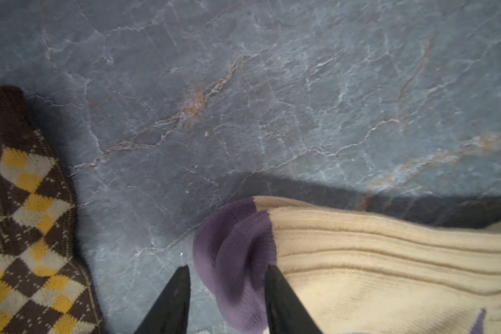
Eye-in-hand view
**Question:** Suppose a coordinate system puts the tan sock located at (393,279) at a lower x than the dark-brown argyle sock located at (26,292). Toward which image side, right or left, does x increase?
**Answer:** Left.

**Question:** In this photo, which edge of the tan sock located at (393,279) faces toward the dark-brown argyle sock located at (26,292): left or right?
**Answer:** Left.

